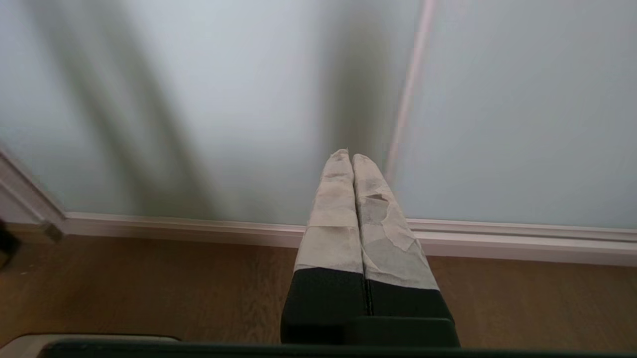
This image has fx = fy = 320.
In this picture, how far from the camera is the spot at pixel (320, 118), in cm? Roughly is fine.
Roughly 58cm from the viewpoint.
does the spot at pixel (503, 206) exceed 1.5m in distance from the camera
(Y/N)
N
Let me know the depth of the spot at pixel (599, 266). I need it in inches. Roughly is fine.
Roughly 36in.
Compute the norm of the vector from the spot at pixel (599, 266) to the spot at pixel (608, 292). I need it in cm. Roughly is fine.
That's roughly 8cm.
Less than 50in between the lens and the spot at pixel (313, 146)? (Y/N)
Y
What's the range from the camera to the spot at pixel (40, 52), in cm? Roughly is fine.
The camera is 52cm from the spot at pixel (40, 52).
